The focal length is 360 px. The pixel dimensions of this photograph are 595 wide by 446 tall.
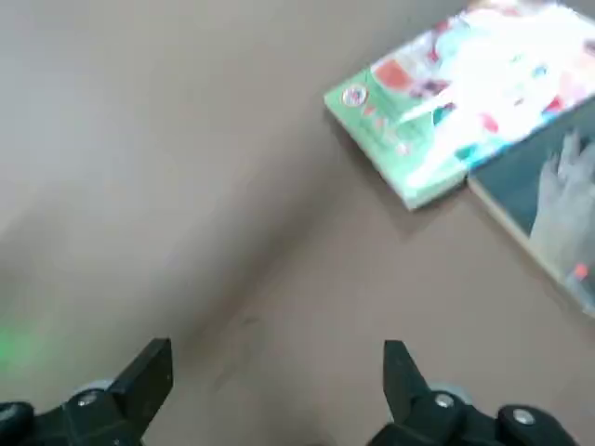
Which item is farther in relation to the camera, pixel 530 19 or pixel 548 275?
pixel 530 19

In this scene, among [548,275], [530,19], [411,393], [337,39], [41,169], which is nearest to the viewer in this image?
[411,393]

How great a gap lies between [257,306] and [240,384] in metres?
0.071

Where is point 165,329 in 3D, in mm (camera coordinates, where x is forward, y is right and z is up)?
(368, -136, -104)

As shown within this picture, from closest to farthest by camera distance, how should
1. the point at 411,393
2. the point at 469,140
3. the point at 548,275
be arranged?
1. the point at 411,393
2. the point at 548,275
3. the point at 469,140

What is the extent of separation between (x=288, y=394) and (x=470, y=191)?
24.3cm

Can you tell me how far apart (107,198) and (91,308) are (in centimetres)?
14.4

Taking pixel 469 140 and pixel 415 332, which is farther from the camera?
pixel 469 140

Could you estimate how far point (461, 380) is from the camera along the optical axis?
27.5 centimetres

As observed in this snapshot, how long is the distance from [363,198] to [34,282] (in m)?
0.417

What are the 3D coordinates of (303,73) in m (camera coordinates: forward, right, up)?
(0.444, 0.006, 0.191)

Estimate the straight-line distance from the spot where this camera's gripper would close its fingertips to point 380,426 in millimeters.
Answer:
177

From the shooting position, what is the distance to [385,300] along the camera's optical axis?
314 millimetres

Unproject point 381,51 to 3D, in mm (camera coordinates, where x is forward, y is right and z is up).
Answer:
(422, 97, 208)

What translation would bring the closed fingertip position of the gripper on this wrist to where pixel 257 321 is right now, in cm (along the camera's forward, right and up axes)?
(18.6, -3.2, -3.8)

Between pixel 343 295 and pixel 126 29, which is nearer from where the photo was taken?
pixel 343 295

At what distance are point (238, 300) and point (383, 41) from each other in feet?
1.123

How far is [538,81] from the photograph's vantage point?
0.336 metres

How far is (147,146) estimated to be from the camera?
0.480 m

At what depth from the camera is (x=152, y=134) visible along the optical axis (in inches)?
19.13

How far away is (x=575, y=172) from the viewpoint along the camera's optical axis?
0.304 metres

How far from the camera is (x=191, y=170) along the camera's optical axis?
440 millimetres

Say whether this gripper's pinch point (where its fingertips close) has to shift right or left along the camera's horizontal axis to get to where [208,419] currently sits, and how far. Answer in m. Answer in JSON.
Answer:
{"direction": "left", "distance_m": 0.073}

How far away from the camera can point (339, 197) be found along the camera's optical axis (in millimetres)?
366

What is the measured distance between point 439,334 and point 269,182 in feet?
0.745

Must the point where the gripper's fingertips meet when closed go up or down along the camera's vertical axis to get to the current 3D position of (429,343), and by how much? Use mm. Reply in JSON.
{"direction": "down", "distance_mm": 43}

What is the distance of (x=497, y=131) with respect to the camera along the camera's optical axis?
12.92 inches
